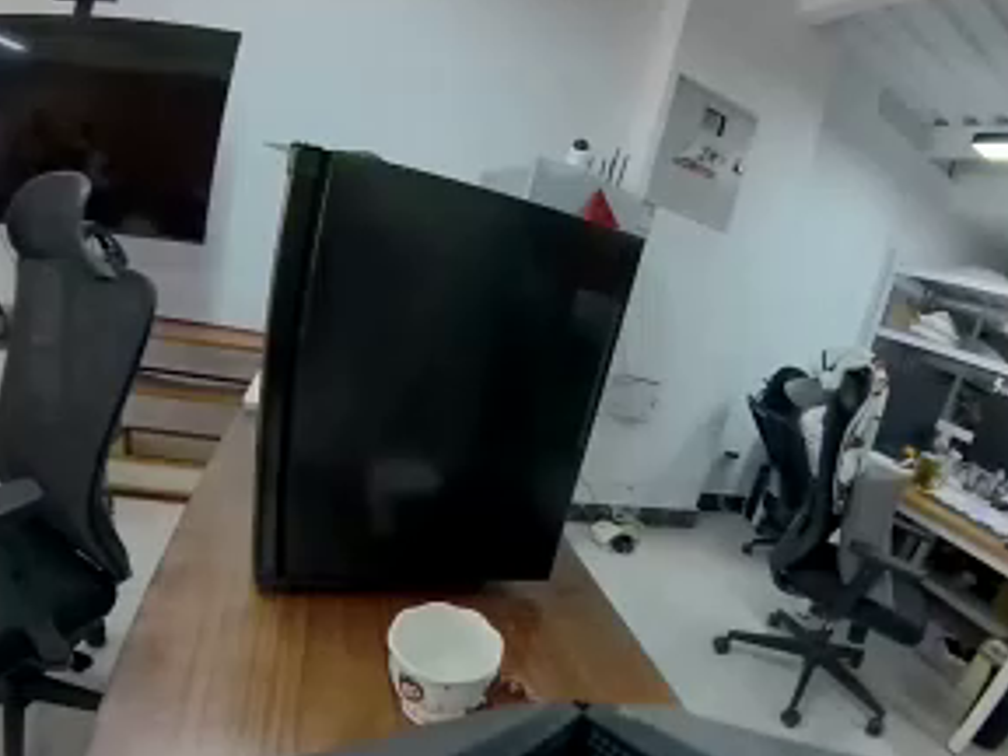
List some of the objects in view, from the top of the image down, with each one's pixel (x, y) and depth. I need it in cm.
- black office chair: [785, 488], 258.6 cm
- black office chair: [845, 568], 152.4 cm
- white paper cup: [442, 656], 49.5 cm

